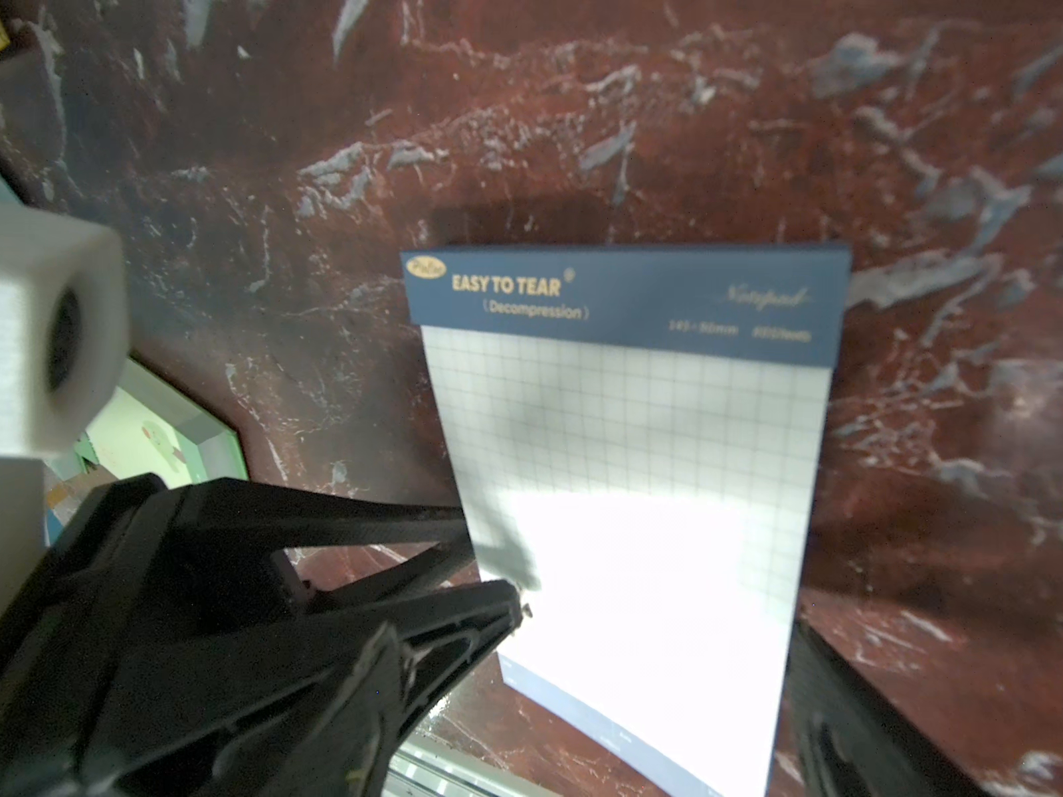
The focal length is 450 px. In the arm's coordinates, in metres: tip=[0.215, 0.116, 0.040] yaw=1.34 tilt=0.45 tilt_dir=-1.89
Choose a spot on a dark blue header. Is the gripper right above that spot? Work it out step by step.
Dark blue header: pixel (747, 303)
Going straight down, the gripper lands at: (628, 573)
Error right in the image ≈ 0.019 m
Error up in the image ≈ 0.068 m
Image right, in the arm's axes = (cos(yaw), sin(yaw)) = (cos(1.34), sin(1.34)) = (0.229, 0.973)
Image up, in the arm's axes = (-sin(yaw), cos(yaw)) = (-0.973, 0.229)
Move = error right · image right + error up · image up = 0.019 · (0.229, 0.973) + 0.068 · (-0.973, 0.229) = (-0.062, 0.034) m
Goal = tip + move = (0.215, 0.116) + (-0.062, 0.034) = (0.153, 0.150) m
Length of the move = √((-0.062)² + 0.034²) = 0.071 m
Lined up (within 0.02 m)? 0.071 ≥ 0.02, so no
